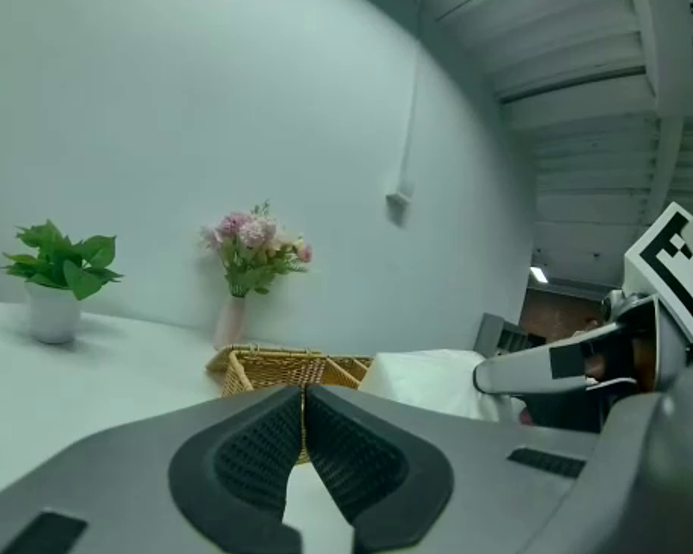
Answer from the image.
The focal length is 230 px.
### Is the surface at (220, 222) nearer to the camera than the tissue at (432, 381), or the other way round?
Going with the tissue at (432, 381).

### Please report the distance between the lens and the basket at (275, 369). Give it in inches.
Looks like 13.5 in.

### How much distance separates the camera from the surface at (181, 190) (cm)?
It's roughly 43.3 cm from the lens.

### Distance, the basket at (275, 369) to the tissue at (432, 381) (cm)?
roughly 26.6 cm

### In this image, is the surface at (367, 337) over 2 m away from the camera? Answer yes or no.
No

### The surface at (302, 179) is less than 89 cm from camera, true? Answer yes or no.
Yes

